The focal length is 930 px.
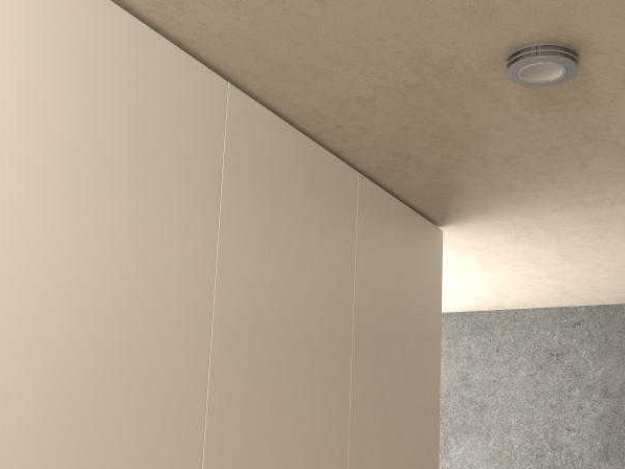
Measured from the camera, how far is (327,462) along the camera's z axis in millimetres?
2840

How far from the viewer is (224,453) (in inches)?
93.1

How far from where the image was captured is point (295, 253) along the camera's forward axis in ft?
9.13

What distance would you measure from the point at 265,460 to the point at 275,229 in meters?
0.66

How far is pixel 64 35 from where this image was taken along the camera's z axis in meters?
1.99

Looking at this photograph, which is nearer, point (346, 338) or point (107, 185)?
point (107, 185)

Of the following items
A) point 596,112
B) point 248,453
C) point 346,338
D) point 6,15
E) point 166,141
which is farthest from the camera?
point 346,338

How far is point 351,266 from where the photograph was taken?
122 inches

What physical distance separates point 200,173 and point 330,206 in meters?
0.71

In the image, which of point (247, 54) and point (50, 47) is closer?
point (50, 47)

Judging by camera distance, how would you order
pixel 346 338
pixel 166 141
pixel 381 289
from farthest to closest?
pixel 381 289 → pixel 346 338 → pixel 166 141

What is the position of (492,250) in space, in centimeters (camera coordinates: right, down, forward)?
(81, 8, 423)

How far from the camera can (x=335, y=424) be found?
2909 millimetres

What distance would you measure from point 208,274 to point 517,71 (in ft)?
3.05

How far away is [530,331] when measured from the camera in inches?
214

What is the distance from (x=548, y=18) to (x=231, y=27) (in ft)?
2.43

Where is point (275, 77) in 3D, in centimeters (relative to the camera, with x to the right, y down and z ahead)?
(-10, -42, 255)

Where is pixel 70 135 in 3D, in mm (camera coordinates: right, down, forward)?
(-516, -210, 1978)

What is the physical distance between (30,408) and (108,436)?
0.78 feet

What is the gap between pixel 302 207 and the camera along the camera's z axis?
2843 mm

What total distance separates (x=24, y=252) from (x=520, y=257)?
2.92 meters

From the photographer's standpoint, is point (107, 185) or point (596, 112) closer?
point (107, 185)

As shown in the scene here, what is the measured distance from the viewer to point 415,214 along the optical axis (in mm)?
3632
